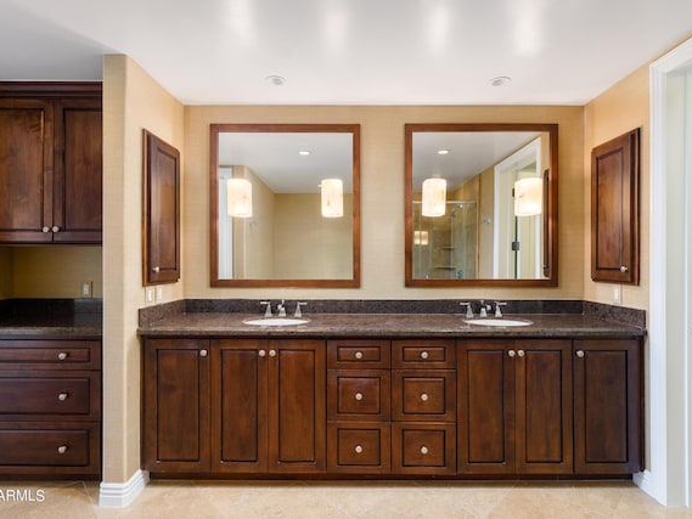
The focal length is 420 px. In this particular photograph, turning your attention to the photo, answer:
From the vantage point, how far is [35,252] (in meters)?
3.01

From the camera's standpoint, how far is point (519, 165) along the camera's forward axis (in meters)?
3.01

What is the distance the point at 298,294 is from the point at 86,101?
1.84 m

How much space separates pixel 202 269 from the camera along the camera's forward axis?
304cm

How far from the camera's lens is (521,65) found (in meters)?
2.40

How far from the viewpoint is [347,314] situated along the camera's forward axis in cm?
301

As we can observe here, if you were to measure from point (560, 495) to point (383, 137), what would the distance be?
2.49 meters

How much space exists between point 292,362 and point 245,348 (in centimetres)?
29

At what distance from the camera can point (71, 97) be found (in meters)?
2.65

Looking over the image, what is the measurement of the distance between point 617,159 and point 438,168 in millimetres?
1097

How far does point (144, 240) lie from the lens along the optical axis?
248 cm

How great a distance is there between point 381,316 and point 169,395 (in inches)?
56.0

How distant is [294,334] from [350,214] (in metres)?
1.02

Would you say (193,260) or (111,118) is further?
(193,260)

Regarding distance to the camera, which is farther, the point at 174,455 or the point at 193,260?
the point at 193,260

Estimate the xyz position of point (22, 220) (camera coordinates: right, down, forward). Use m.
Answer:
(-2.05, -0.25, 2.66)

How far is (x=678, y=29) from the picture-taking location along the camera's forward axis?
205 centimetres

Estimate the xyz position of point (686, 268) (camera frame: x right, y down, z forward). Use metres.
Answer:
(1.83, 0.05, 2.25)

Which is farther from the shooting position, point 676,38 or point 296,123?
point 296,123

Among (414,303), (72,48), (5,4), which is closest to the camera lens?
(5,4)

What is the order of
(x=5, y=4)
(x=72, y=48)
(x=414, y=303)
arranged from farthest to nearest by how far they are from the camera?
(x=414, y=303) > (x=72, y=48) > (x=5, y=4)

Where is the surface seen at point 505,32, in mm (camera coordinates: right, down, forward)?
(783, -1117, 2059)

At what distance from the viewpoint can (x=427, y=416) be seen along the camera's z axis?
2.42m
